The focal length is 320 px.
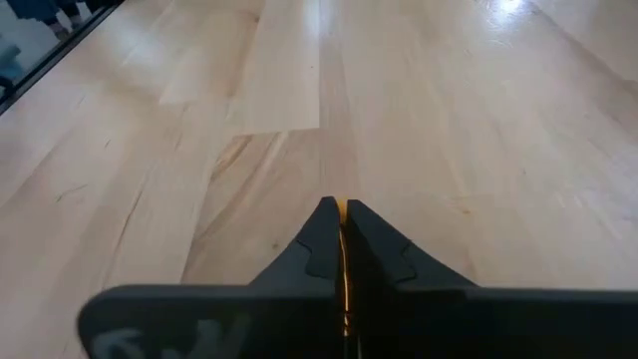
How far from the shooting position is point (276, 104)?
243mm

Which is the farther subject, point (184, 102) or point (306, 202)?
point (184, 102)

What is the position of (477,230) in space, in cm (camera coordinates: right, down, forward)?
(7.9, 2.5, 15.8)

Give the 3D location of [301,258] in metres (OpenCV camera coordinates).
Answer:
(-0.003, 0.016, 0.068)

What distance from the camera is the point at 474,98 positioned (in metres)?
0.225

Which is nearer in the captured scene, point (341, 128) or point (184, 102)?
point (341, 128)

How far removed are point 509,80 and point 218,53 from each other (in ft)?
0.819

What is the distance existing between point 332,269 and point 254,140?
0.167 m

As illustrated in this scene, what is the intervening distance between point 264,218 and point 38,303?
0.383ft

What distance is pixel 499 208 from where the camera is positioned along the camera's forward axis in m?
0.165

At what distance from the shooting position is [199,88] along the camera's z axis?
268mm

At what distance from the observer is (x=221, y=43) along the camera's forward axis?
0.318m

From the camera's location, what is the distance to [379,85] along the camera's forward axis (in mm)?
246

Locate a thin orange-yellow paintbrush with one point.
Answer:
(342, 261)

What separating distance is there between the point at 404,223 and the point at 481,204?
0.043 metres

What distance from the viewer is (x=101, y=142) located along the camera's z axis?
23.5 cm

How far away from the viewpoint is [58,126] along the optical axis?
25.5 cm

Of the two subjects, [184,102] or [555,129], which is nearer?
[555,129]
